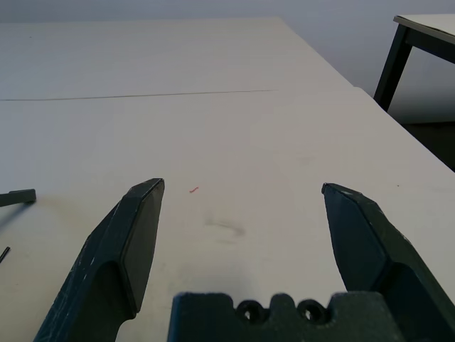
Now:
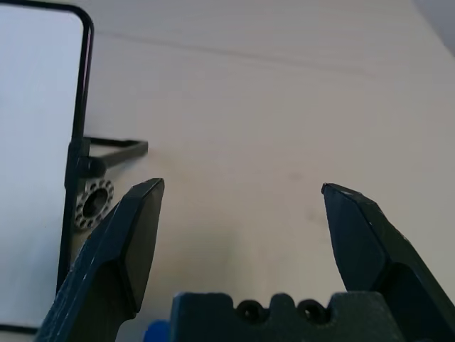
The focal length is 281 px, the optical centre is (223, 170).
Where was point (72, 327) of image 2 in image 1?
on the gripper
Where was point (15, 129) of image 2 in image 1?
out of view
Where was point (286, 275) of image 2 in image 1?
[189, 271]
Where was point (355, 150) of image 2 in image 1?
[256, 144]
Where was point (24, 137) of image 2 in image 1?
out of view
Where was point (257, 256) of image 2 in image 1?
[160, 258]
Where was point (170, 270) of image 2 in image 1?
hidden
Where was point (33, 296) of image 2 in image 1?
out of view
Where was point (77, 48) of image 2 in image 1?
out of view
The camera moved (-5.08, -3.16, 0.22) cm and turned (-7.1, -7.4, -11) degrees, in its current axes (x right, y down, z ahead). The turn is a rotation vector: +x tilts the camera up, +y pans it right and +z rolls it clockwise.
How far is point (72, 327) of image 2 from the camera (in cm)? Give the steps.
In image 1: it moves with the camera, so can't triangulate
Estimated depth ~ 5.3 cm
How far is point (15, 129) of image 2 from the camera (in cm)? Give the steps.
In image 1: out of view, so can't triangulate
Estimated depth ~ 17.5 cm
